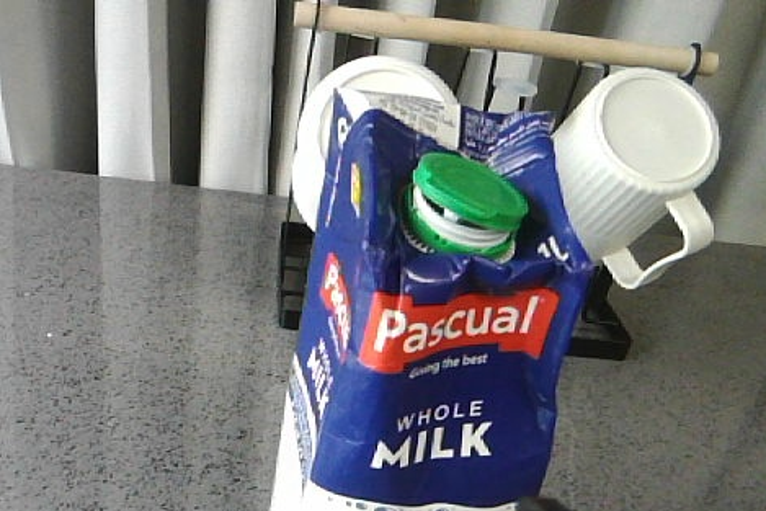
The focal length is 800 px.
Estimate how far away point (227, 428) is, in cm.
41.5
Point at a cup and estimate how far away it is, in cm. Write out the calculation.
Location: (636, 146)
Edge pixels: (591, 91), (694, 251)
Span in pixels = √((694 - 591)² + (251 - 91)²) = 190 px
Real span ≈ 10.0 cm
Depth = focal length · real span / span in pixels = 800 · 10.0 / 190 = 42.1 cm
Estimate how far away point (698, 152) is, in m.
0.421
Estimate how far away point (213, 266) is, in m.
0.557
